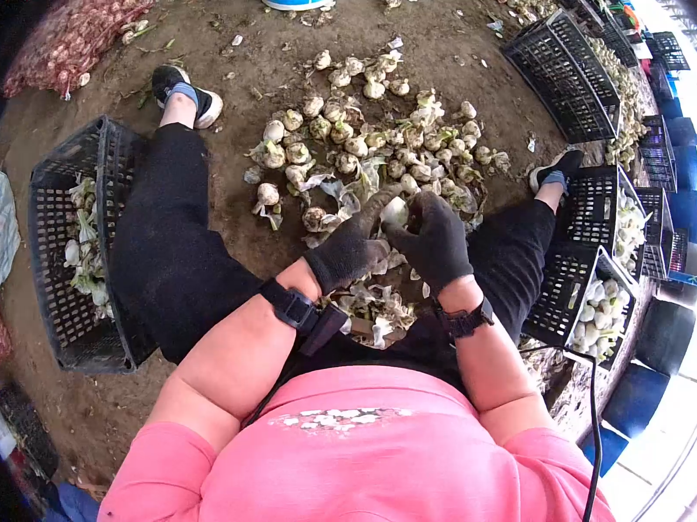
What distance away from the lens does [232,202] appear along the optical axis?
0.531 meters

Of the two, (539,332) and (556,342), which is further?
(539,332)

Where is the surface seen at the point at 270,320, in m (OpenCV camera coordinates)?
(-0.083, 0.062, 0.270)

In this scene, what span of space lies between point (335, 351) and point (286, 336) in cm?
8.2

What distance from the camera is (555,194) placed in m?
0.557

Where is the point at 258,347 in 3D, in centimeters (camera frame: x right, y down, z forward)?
(-9.7, 9.0, 26.3)

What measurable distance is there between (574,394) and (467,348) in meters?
1.057

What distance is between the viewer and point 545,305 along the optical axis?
575mm

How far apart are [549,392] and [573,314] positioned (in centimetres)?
60.1

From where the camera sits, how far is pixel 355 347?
0.358 meters

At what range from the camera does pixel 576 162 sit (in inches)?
22.38

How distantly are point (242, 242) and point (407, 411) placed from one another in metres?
0.474

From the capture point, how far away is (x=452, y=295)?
0.987ft

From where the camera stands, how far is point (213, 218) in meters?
0.536

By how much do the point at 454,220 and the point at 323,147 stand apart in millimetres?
354

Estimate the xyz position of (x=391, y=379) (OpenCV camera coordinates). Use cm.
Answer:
(4.7, 13.2, 27.6)

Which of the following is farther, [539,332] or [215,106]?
[539,332]

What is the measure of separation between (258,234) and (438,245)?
384 millimetres

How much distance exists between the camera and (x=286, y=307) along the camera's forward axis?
10.92 inches

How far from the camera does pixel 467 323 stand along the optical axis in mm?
295
